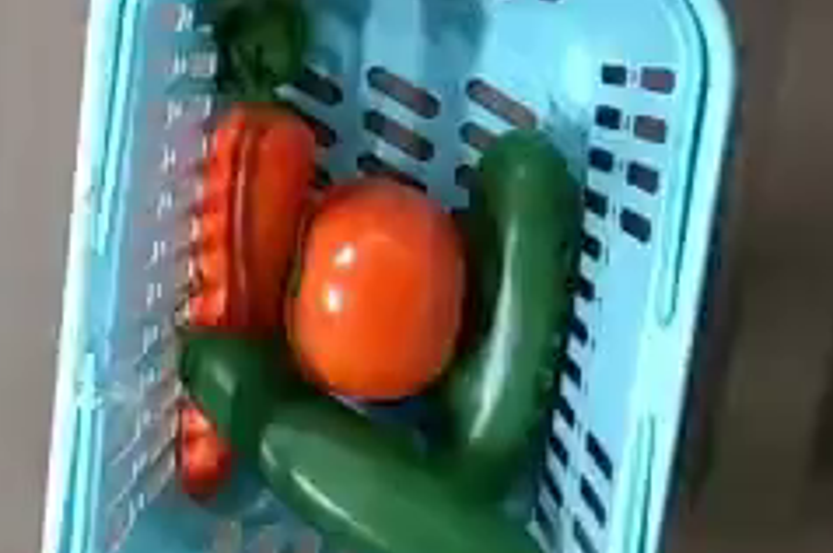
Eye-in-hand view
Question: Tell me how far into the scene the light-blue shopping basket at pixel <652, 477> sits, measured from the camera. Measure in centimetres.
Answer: 43.9 cm

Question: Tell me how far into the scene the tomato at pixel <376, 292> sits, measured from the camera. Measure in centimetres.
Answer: 50.2 cm

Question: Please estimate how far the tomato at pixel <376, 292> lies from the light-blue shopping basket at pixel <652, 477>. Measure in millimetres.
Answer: 125 mm

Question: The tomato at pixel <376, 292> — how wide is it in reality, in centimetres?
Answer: 6.6 cm

